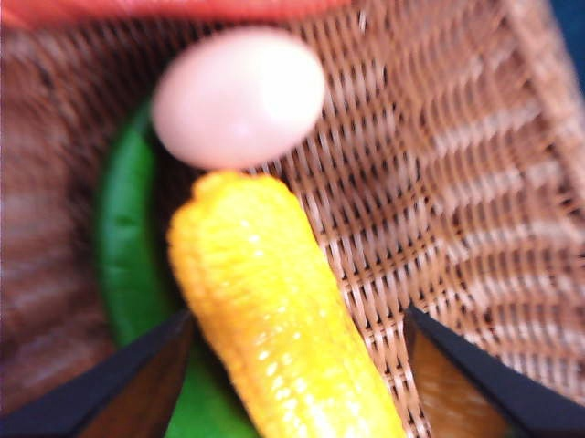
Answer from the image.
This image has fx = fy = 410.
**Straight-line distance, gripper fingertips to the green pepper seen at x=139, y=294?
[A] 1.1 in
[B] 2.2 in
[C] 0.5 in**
[B]

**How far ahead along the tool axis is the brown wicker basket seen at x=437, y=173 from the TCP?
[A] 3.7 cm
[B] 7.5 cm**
[B]

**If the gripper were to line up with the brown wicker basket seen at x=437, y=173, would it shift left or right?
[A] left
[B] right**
[B]

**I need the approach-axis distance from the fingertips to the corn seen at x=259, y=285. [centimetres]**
0.9 cm

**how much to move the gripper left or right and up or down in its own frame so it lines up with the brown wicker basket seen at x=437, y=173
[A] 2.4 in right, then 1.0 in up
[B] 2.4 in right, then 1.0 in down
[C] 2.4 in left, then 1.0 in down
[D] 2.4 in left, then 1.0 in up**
[A]

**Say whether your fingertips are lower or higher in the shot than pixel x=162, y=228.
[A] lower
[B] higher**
[A]

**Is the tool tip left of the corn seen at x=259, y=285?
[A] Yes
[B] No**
[B]

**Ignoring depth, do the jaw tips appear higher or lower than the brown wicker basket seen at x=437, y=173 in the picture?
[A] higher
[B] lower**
[B]

